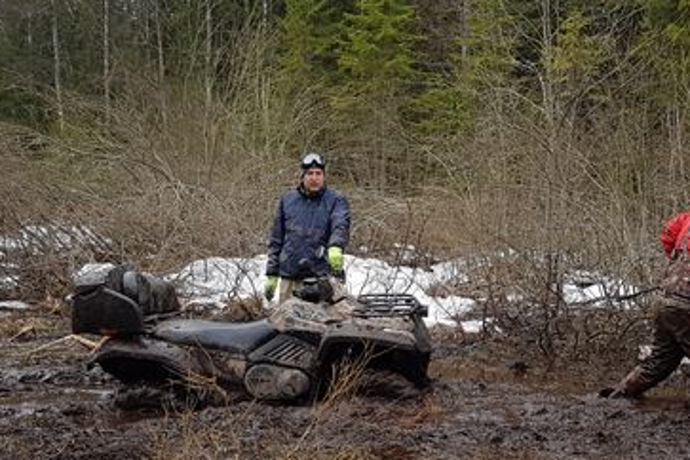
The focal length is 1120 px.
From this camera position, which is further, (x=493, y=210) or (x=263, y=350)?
(x=493, y=210)

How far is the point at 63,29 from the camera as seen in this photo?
39488 mm

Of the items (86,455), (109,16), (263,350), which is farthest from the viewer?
(109,16)

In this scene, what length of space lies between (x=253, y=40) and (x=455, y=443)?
12710 millimetres

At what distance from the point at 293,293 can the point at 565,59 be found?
4.82 m

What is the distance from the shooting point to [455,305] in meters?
13.4

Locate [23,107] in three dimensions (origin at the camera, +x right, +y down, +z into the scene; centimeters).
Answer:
(-971, -370, 3467)

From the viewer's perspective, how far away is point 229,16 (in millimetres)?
30369

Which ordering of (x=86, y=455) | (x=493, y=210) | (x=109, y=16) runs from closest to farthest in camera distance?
(x=86, y=455) < (x=493, y=210) < (x=109, y=16)

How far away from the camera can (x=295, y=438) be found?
7.15 m

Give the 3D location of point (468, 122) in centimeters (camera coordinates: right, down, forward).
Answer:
(180, -157, 1633)

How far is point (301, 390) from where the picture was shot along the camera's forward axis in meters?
8.03

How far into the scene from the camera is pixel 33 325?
1296 cm

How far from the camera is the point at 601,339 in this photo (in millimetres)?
10613

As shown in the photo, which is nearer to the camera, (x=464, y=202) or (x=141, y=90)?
(x=464, y=202)

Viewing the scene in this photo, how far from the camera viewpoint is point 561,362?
10463mm

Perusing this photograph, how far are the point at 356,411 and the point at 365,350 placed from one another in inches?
17.2

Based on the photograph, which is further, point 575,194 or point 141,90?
point 141,90

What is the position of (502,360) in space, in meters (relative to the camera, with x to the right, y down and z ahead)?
(1.52, 1.26, 10.70)

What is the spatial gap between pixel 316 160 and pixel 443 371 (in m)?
2.23

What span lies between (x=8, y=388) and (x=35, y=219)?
7.19 m

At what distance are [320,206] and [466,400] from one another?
2.32m

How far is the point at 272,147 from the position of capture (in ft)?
61.5
